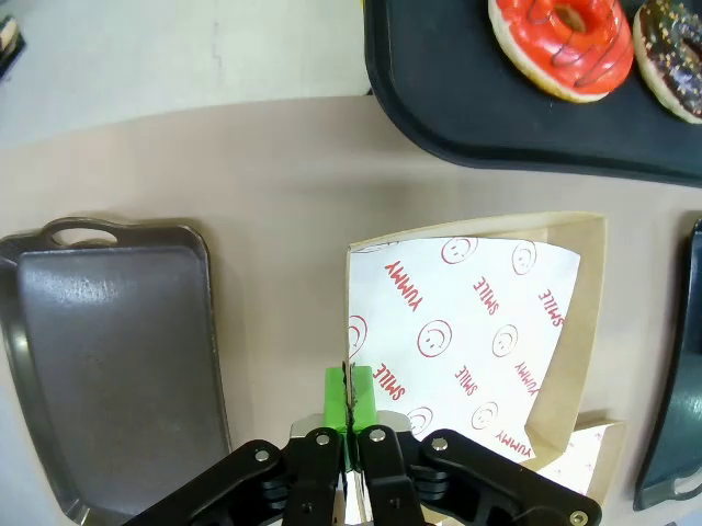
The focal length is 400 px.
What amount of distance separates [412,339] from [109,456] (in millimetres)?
416

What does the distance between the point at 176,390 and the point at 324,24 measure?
0.372 meters

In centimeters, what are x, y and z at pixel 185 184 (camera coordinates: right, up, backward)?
(-14.7, 7.5, -32.9)

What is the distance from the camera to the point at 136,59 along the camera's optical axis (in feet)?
1.028

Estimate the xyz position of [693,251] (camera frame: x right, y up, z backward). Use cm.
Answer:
(37.9, 1.9, -32.1)

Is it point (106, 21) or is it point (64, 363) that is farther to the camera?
point (64, 363)

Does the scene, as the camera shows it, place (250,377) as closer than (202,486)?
No

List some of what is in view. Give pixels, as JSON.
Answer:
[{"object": "red donut", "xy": [559, 44]}, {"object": "box", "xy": [465, 329]}]

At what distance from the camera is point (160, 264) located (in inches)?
13.26

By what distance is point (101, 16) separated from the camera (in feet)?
1.002

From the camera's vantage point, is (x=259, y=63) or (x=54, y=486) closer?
(x=259, y=63)

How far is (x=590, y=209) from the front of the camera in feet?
1.082

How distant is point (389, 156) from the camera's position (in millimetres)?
325

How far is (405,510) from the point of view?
0.238 feet

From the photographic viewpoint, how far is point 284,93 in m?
0.319

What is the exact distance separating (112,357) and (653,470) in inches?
26.34

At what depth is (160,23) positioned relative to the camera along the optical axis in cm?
30.9

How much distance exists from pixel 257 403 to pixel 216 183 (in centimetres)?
20.7
